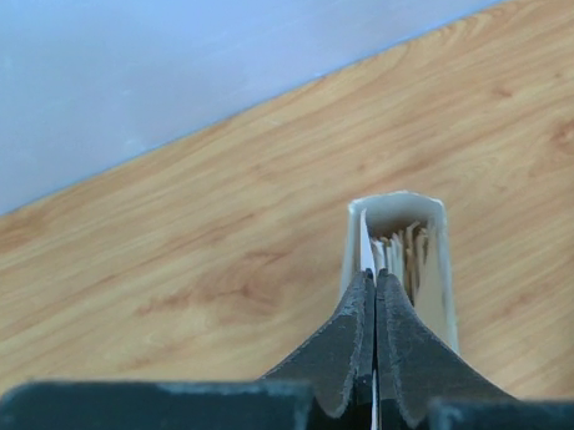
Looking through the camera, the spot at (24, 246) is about 0.496 meters away.
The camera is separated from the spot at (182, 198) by 0.488 meters.
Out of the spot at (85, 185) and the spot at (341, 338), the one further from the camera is the spot at (85, 185).
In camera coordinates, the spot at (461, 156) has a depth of 0.461 meters.
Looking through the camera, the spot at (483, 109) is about 0.471 meters away.
